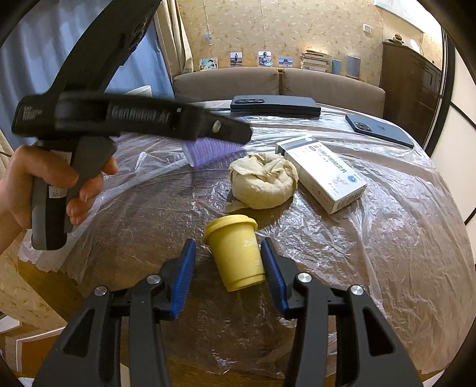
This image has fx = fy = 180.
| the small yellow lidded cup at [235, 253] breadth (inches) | 1.1 |
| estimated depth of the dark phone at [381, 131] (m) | 0.217 |
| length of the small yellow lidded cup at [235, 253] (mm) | 43 |
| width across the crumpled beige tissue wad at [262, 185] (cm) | 5.8 |
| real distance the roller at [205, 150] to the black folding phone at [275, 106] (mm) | 162 |
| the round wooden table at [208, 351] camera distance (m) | 0.082 |
